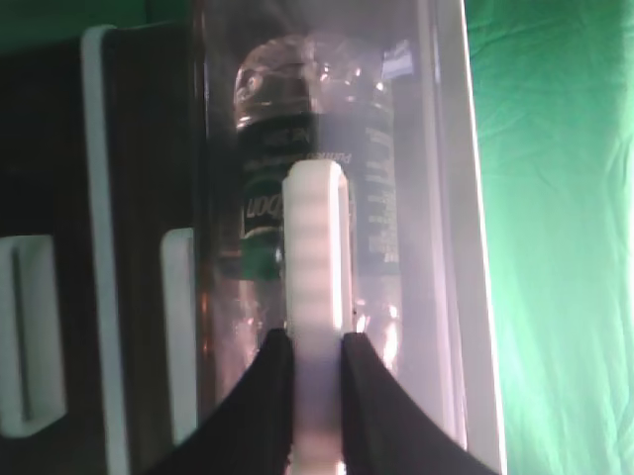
The range from the camera to pixel (94, 133) is 28.1 cm.
Measured from the camera, pixel (308, 245) is 10.6 cm away.
Straight-line distance, pixel (583, 74) to pixel (308, 245): 42.1 cm.
Of pixel (583, 74) and pixel (35, 281), the one sitting further away is pixel (583, 74).
Looking through the camera, pixel (512, 410) is about 43.8 cm away.
Pixel (585, 364) has a depth from the camera of 42.2 cm.
In this image, the depth of pixel (15, 27) is roughly 35.5 cm.
The distance separating pixel (94, 133) and pixel (585, 364) is roughly 42.3 cm.
